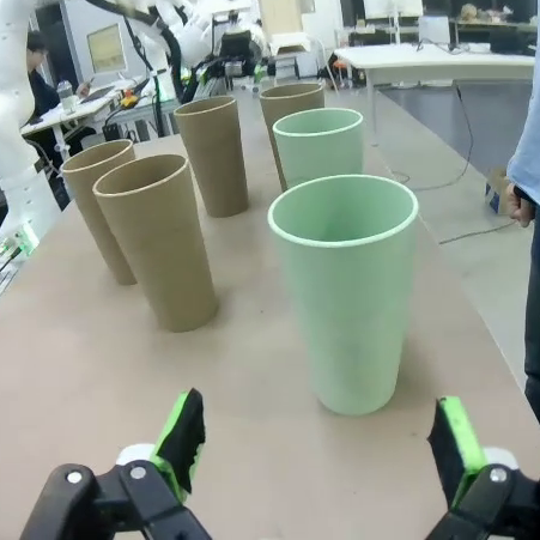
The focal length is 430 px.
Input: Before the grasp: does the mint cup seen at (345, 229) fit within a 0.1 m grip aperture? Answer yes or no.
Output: Yes.
